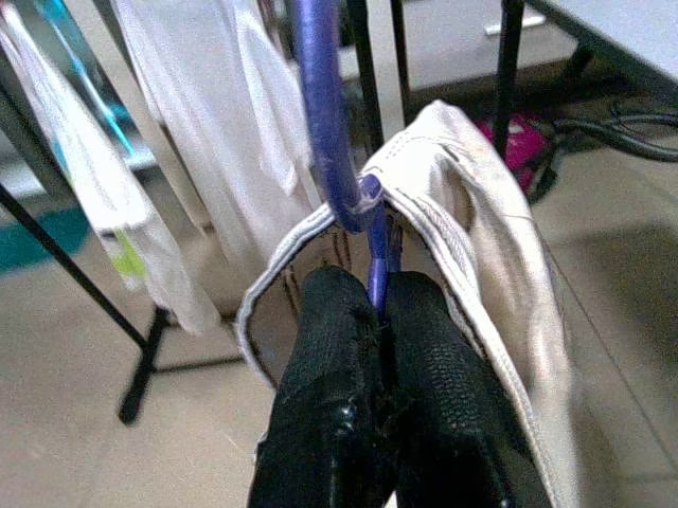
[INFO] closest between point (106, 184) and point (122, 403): point (106, 184)
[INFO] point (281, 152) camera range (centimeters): 59.0
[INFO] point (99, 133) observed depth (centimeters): 58.5
